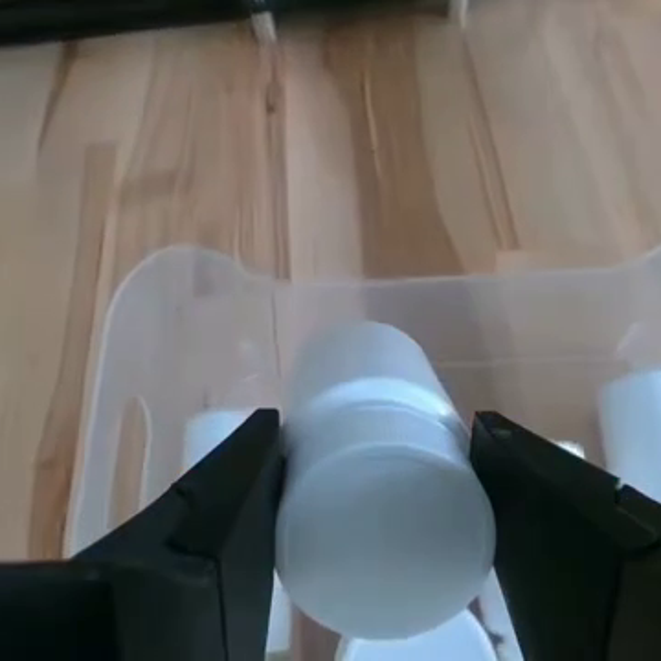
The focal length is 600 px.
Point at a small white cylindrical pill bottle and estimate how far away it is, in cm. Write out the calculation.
Pixel: (379, 472)
Endpoints: (285, 480), (478, 480)
Size in pixels = 478 - 285 = 193 px
Real size ≈ 2.9 cm
Depth = focal length · real size / size in pixels = 600 · 2.9 / 193 = 9.0 cm
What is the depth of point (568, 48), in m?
0.31
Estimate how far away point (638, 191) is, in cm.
26.4
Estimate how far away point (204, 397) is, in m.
0.24
